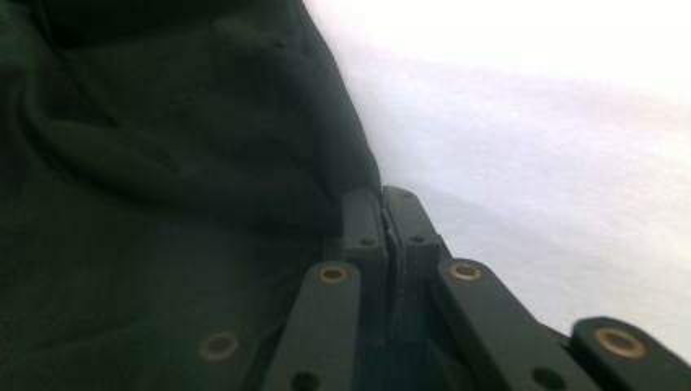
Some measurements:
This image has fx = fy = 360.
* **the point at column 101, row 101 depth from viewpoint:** 161 mm
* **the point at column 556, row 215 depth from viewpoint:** 113 mm
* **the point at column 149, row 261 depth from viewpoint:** 112 mm
